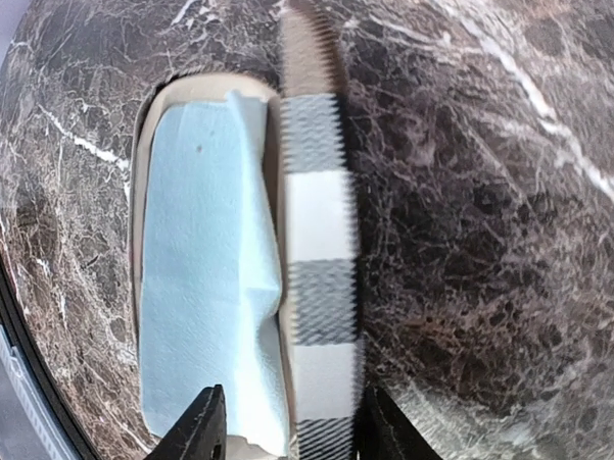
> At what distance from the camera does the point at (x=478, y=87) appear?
107 millimeters.
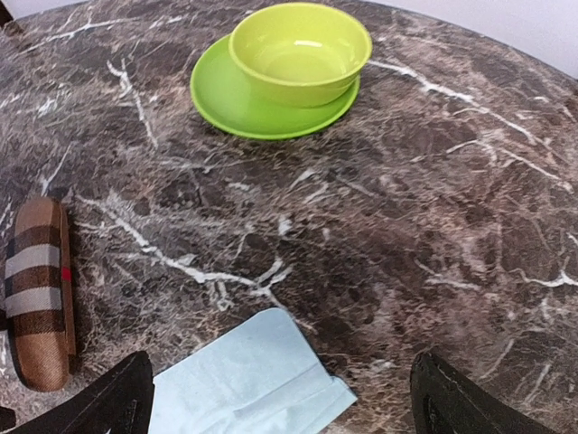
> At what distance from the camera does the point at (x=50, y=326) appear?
166 millimeters.
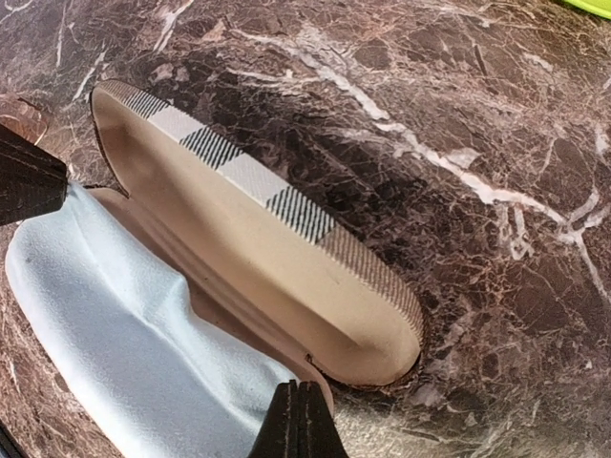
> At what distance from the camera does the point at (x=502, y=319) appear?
108 millimeters.
